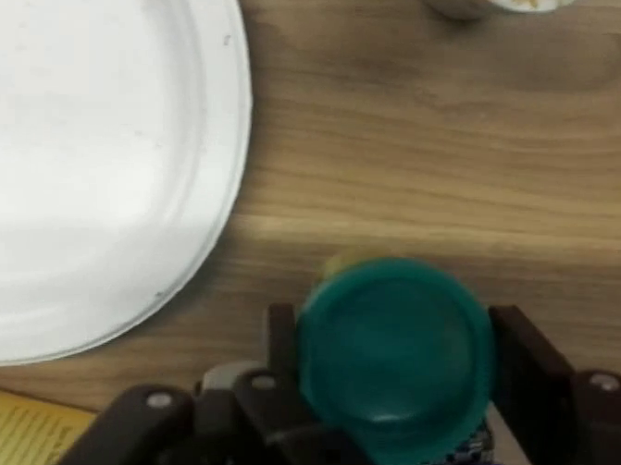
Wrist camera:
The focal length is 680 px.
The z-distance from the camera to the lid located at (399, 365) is 17.1 centimeters.
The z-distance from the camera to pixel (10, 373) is 28.6 centimeters.
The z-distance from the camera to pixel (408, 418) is 17.0 centimeters.
